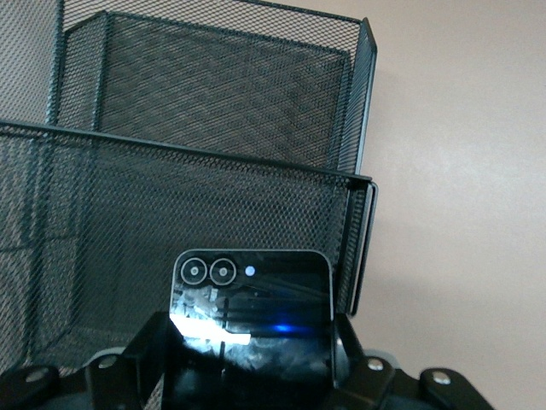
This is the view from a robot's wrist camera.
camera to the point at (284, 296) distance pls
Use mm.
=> 149 mm
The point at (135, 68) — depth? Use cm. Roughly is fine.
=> 33 cm
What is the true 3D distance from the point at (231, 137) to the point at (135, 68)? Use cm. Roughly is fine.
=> 12 cm
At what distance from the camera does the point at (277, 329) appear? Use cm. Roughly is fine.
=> 15 cm
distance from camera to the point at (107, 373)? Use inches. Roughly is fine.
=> 4 in
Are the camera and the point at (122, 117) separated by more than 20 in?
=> Nope
